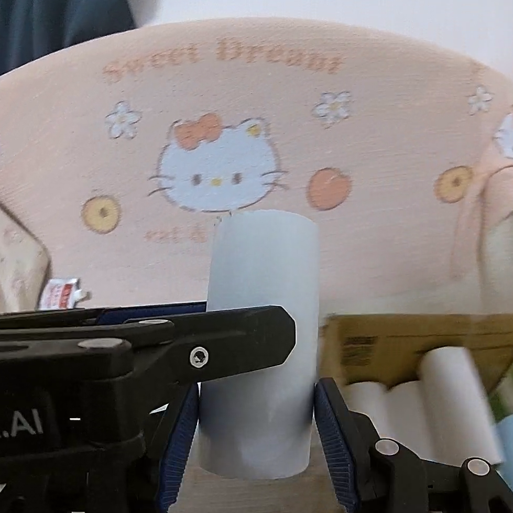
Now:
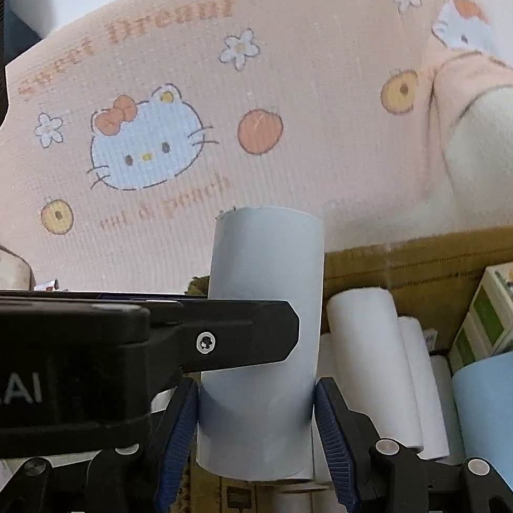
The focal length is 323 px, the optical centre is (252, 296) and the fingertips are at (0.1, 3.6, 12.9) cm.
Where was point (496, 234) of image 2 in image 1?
out of view
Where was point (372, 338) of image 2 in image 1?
[461, 388]
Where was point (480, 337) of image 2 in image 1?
out of view
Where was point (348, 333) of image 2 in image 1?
[443, 383]
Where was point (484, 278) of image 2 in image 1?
out of view
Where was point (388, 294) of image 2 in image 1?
[470, 354]
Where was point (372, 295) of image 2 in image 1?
[459, 353]
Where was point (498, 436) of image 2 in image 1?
out of view
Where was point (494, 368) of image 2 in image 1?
out of view
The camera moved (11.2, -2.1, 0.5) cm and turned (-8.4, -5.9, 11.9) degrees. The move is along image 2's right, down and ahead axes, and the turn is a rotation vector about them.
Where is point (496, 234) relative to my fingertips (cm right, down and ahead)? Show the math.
In image 1: out of view, so can't triangulate
Estimated depth ≈ 17.8 cm
Right of the camera ≈ 17.4 cm
Down from the camera ≈ -4.4 cm
Offset = (right, down, depth) − fingertips = (17.4, -4.4, 17.8) − (0.1, 3.6, 12.9) = (17.3, -8.0, 4.9) cm
Would the fingertips close on that exact spot? no
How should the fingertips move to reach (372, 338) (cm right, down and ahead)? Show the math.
In image 1: (461, 388)
Lens distortion: too large to triangulate
Estimated depth ≈ 17.8 cm
Right of the camera ≈ 7.0 cm
Down from the camera ≈ 2.5 cm
Offset = (right, down, depth) − fingertips = (7.0, 2.5, 17.8) − (0.1, 3.6, 12.9) = (6.9, -1.1, 4.9) cm
Would the fingertips close on that exact spot? no
